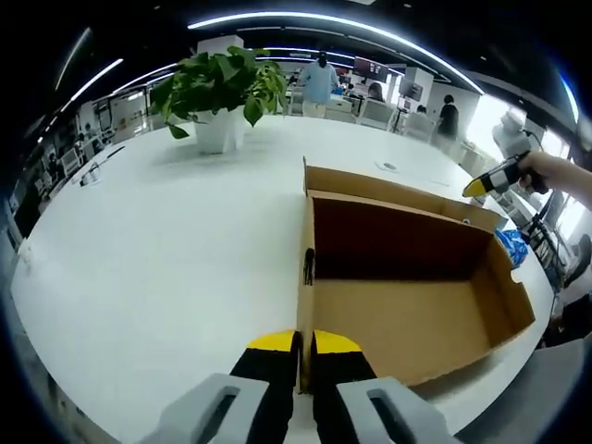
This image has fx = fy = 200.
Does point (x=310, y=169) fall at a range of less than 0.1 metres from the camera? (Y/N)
N

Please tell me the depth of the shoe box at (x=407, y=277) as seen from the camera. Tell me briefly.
0.218 metres, roughly.

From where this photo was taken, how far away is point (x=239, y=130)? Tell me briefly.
Roughly 0.445 metres from the viewpoint.

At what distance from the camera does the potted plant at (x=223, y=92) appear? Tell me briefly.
Roughly 0.299 metres.

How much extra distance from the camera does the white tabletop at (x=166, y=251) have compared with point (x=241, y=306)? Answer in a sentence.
Depth difference is 0.033 metres.

